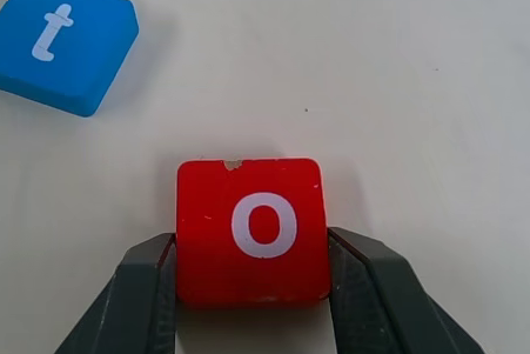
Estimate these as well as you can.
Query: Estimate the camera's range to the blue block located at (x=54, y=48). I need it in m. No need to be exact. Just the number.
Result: 0.12
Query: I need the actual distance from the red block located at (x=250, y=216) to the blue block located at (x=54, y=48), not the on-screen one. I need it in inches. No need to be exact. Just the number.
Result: 3
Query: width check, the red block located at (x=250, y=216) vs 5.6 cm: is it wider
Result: No.
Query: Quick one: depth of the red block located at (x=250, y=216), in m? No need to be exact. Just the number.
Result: 0.10
